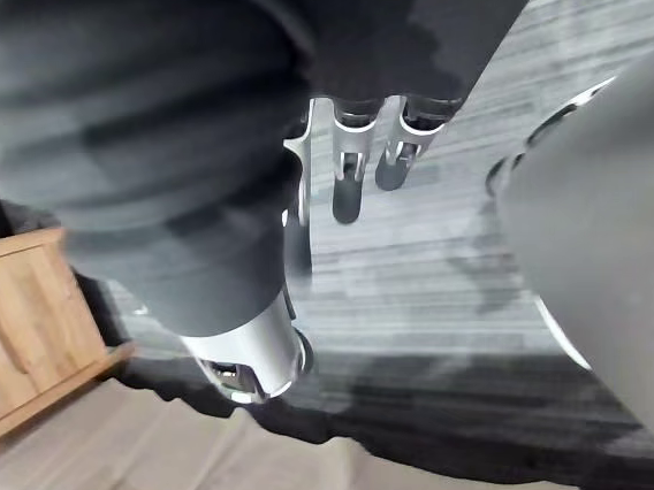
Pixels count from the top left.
> Check: the point at (599, 341) nearer than 30 cm to camera?
A: No
B: Yes
B: Yes
> From where this photo was taken, how far away is the point at (580, 198)?
A: 31 cm
B: 15 cm
B: 15 cm
> Could you estimate how far the point at (340, 85) is from the camera?
A: 10 cm
B: 7 cm
B: 7 cm
> Estimate the camera's range to the point at (324, 477).
A: 104 cm
B: 57 cm
B: 57 cm
> Is the gap between the camera and the point at (586, 214) smaller than 27 cm?
A: Yes
B: No
A: Yes
> From this vantage point, how far off is the point at (512, 274)?
A: 97 cm
B: 59 cm
B: 59 cm
> So how far away from us is the point at (417, 355) in this picture?
A: 140 cm
B: 70 cm
C: 564 cm
D: 281 cm
B: 70 cm
> Determine the distance from the point at (599, 341) to the point at (417, 355).
A: 38 cm
B: 59 cm
C: 92 cm
D: 24 cm
B: 59 cm
